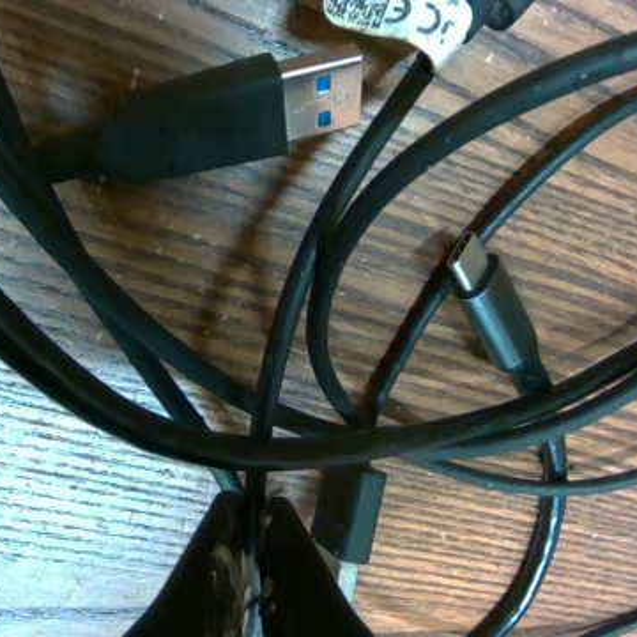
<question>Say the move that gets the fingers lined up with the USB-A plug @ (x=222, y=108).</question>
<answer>Move the gripper 0.5 cm left and 6.3 cm up.</answer>
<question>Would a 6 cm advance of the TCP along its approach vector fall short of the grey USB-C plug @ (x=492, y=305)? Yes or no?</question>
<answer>No</answer>
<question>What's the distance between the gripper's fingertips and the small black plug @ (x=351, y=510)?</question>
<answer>Something like 2.6 cm.</answer>
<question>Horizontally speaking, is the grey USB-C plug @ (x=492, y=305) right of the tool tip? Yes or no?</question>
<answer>Yes</answer>
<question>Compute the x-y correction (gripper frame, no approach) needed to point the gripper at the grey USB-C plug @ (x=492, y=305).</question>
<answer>To line the gripper up with the grey USB-C plug @ (x=492, y=305) in its own frame, it should move 4.3 cm right and 2.9 cm up.</answer>
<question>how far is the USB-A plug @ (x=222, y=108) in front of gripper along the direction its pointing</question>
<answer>Approx. 1.9 cm.</answer>
